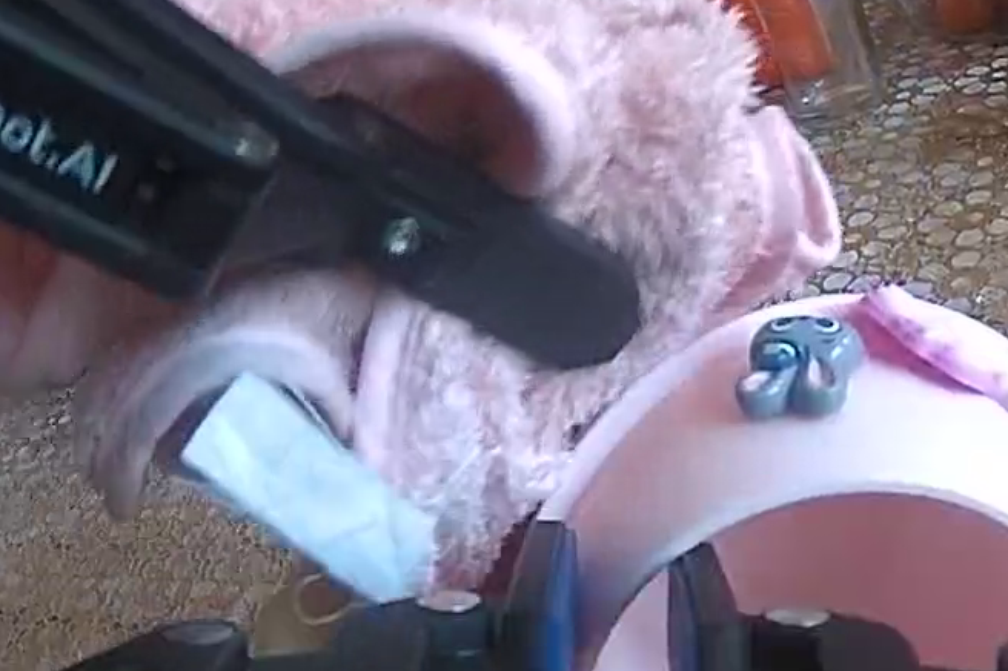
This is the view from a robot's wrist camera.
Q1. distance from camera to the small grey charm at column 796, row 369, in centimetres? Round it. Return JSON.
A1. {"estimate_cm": 15}

